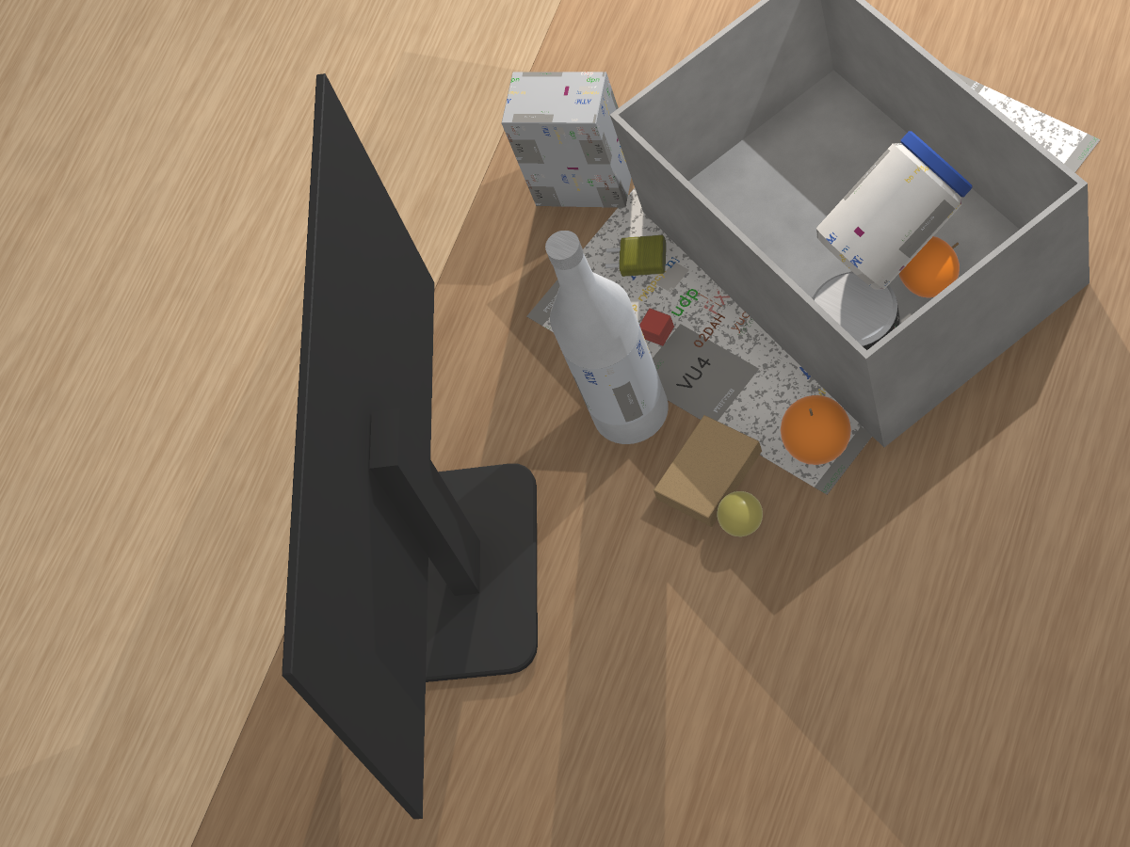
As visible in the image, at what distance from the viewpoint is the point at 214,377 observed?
3195 mm

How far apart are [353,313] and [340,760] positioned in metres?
0.446

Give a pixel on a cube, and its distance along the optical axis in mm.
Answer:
[656,327], 2094 mm

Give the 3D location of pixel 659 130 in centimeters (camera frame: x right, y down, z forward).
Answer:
(9.4, -29.2, 210.5)

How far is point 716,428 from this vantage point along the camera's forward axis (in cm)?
202.8

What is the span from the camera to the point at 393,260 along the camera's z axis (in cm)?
195.0

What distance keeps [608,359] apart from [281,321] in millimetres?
1378

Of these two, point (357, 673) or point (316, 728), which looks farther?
point (316, 728)

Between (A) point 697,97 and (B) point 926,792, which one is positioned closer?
(B) point 926,792

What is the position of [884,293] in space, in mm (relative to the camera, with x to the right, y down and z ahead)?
(309, -126, 2038)

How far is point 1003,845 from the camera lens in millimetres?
1800

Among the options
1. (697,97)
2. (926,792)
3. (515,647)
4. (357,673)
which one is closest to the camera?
(357,673)

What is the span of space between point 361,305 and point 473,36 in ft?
5.438

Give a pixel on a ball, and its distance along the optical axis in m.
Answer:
(739, 514), 1.959 m

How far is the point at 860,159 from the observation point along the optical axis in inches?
85.05

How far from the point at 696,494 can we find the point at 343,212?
44.4cm

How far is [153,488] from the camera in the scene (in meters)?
3.125

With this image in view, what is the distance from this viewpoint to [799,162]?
2.175m

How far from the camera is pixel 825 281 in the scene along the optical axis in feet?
6.891
